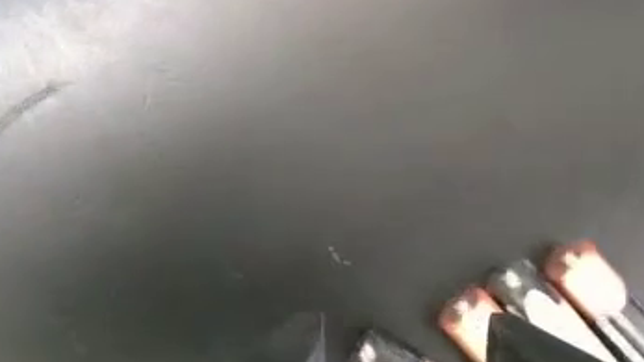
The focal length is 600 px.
Determine whether the spot at (283, 192) is positioned at a distance of less than 23 centimetres from the camera. Return a boolean.
Answer: True
Measure how far the spot at (377, 127) and the spot at (15, 260) are from each other.
Answer: Approximately 8.9 centimetres.
What's the distance from my viewpoint to the spot at (62, 75)?
Answer: Roughly 13.6 centimetres from the viewpoint.
what's the real distance the spot at (283, 192) to the spot at (62, 75)
Answer: Close to 5.5 centimetres.
The spot at (180, 329): more than 8.1 centimetres from the lens or not? Return a boolean.
Answer: True
What's the camera depth reading for the spot at (388, 10)?
Answer: I'd estimate 15.3 centimetres.
